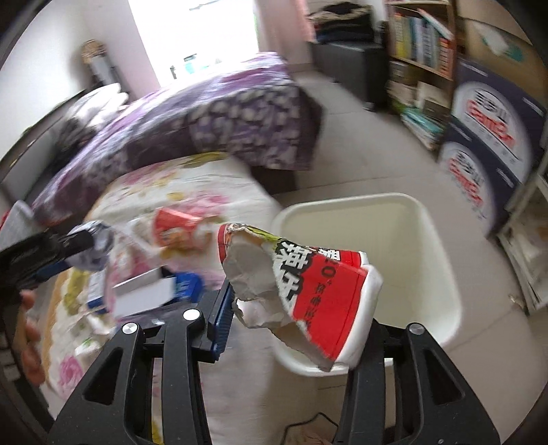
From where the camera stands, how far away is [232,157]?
496 mm

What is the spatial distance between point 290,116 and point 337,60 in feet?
3.708

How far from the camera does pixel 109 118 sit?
1.224 m

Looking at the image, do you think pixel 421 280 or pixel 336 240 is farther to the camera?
pixel 336 240

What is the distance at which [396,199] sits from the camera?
276mm

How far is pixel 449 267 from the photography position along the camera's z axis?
0.189m

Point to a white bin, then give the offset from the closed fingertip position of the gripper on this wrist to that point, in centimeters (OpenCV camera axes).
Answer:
(428, 246), offset (21.1, -0.5, 10.4)

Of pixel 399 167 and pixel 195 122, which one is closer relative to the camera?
pixel 195 122

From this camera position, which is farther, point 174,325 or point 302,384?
point 302,384

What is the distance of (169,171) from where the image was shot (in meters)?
0.455

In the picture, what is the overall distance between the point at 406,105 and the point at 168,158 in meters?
1.021

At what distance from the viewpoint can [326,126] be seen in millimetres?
957

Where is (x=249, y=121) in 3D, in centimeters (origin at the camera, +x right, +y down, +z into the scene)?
(-6.0, -24.8, 47.0)

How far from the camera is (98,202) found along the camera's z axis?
0.491 metres

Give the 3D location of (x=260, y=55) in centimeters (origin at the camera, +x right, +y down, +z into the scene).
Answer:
(-9.2, -113.6, 109.2)

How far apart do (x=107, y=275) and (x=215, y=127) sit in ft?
1.384

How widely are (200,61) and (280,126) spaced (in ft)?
7.986

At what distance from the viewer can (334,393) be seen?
32.1cm
